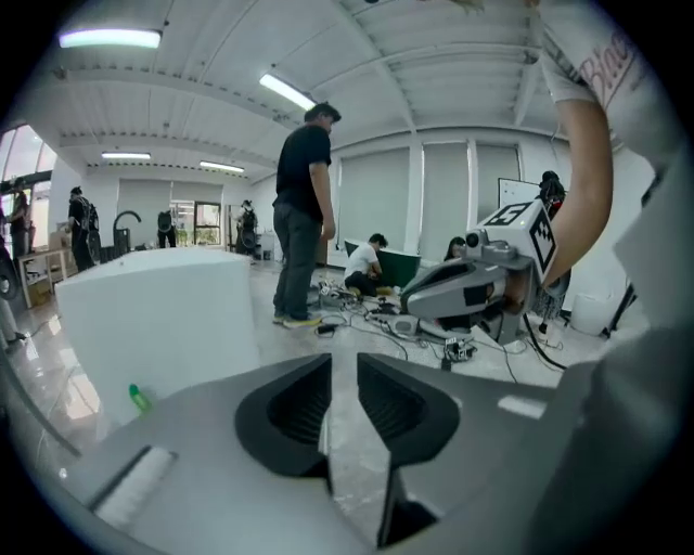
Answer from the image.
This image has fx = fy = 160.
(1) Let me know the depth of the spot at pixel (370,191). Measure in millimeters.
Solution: 2968 mm
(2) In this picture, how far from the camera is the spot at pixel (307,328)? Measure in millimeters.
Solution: 1133 mm
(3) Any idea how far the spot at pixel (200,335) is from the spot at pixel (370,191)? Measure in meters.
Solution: 3.304 m
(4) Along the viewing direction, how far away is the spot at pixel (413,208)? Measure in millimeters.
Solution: 2499 mm
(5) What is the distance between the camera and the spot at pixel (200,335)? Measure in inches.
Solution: 18.1 in
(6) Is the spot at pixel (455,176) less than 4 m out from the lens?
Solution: yes
